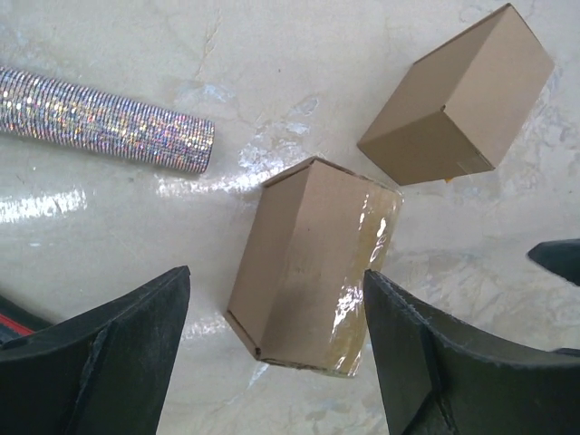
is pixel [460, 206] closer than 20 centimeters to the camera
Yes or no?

no

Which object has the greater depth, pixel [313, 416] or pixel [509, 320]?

pixel [509, 320]

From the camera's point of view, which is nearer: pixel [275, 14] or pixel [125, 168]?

pixel [125, 168]

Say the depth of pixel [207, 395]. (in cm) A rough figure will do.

27 centimeters

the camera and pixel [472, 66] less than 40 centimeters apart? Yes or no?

yes

